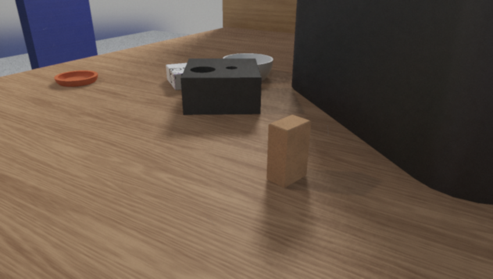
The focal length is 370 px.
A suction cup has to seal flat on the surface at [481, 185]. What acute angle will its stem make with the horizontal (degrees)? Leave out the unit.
0
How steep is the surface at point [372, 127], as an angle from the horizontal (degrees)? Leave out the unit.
90
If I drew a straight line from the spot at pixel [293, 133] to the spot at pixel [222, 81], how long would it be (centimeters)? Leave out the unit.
17.1
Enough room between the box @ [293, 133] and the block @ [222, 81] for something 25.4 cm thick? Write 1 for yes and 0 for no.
0
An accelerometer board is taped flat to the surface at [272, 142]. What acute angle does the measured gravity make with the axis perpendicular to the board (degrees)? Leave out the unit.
90
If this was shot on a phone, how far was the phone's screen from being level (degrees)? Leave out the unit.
65
